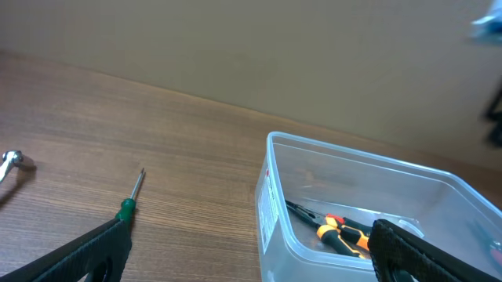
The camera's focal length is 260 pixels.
Does the screwdriver near [128, 206] come before or after the image centre in a right-to-left scan? After.
If the camera turned away from the screwdriver near [128, 206] by mistake, from which edge of the view would the screwdriver near [128, 206] leave, right or left? Left.
